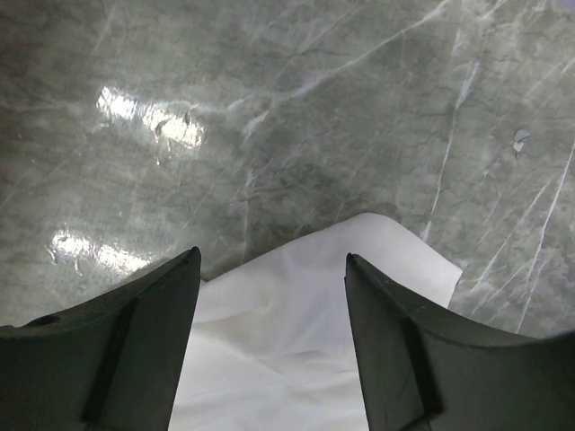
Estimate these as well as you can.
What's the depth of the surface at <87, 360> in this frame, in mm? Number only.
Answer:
67
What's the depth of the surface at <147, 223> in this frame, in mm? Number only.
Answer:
216
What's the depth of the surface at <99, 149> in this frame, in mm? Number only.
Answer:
203
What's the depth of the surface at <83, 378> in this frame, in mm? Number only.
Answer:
66
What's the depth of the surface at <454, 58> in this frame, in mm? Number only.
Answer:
227
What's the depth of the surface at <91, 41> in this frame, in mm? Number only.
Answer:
192
